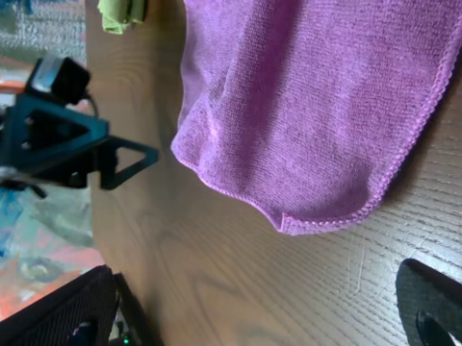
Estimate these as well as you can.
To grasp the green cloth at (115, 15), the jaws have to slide left.
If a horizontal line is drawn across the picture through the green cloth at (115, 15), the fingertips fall below it.
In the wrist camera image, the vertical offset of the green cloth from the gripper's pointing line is 3 inches up.
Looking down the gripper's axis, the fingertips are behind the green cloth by 15 inches.
